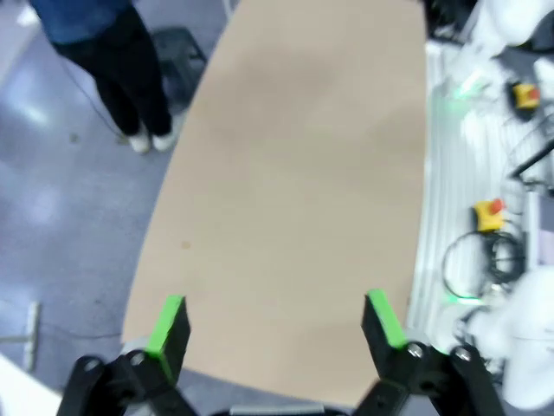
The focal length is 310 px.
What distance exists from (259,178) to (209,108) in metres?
0.236

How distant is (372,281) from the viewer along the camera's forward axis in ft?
2.057

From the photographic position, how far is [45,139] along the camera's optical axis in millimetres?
1855

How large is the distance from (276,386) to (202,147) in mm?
564

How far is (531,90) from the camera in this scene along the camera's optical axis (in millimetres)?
763

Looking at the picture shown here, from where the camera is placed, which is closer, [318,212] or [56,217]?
[318,212]

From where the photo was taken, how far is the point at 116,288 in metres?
1.569

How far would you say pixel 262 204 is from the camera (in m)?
0.684

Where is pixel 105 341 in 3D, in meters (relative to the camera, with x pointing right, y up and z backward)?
(-0.967, -0.726, -1.499)

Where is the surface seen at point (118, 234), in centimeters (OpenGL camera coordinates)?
(-90.0, -11.8, -164.3)

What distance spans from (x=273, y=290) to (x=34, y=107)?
2.600 metres

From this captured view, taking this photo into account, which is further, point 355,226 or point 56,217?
point 56,217

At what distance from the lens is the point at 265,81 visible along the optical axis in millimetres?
766

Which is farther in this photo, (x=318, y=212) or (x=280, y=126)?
(x=280, y=126)

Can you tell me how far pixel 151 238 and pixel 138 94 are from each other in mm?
870

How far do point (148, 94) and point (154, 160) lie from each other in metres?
0.533

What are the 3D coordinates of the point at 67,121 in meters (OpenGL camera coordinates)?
(-1.512, 0.669, -1.871)

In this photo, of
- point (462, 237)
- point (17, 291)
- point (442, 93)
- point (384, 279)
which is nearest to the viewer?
point (384, 279)

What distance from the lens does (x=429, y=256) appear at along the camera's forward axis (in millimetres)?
766

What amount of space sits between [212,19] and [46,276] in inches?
84.27

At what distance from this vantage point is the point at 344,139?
709mm

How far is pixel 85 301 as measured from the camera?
5.120ft

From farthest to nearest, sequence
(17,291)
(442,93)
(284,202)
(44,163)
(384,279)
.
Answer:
(44,163), (17,291), (442,93), (284,202), (384,279)
